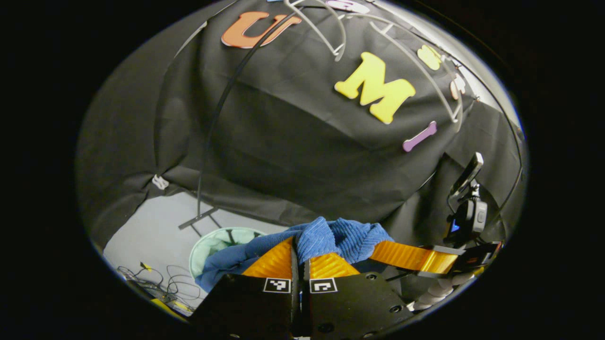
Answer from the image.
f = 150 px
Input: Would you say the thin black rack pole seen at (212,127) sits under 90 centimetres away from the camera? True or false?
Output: True
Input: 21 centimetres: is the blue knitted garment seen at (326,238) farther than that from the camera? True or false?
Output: False
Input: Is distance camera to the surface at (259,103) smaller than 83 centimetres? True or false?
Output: True
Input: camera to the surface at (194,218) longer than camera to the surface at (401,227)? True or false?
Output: False
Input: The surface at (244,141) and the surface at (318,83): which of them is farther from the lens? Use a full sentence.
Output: Of the pair the surface at (244,141) and the surface at (318,83), the one farther out is the surface at (244,141).
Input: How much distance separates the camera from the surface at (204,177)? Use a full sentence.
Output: The distance between the lens and the surface at (204,177) is 79.7 centimetres.
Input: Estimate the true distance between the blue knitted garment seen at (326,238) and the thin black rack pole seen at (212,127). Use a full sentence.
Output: Going straight from the blue knitted garment seen at (326,238) to the thin black rack pole seen at (212,127) covers 50.6 centimetres.
